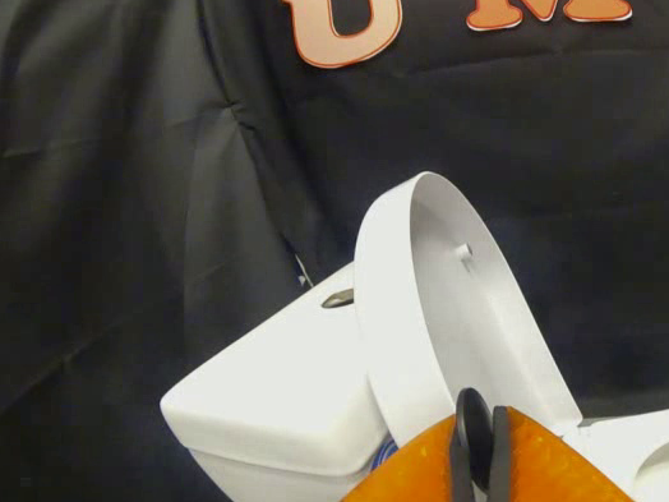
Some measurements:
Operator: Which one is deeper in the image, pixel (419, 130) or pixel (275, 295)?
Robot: The more distant is pixel (275, 295).
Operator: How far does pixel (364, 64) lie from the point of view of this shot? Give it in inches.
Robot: 34.9 inches.
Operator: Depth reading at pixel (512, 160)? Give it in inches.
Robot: The depth is 31.7 inches.
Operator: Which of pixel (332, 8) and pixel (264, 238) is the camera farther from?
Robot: The more distant is pixel (264, 238).
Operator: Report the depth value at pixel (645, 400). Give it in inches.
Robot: 32.8 inches, roughly.
